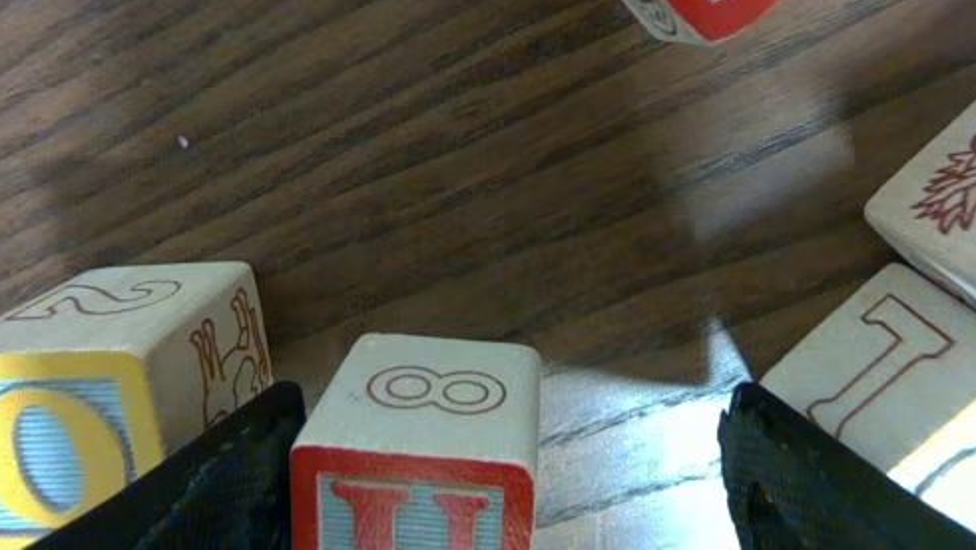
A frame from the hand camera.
Q1. How far do I need to slide sideways to line up with the red-lettered block @ (409, 439), in millimeters? A rough figure will do. Format: JSON Count right as positive.
A1. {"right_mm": -11}

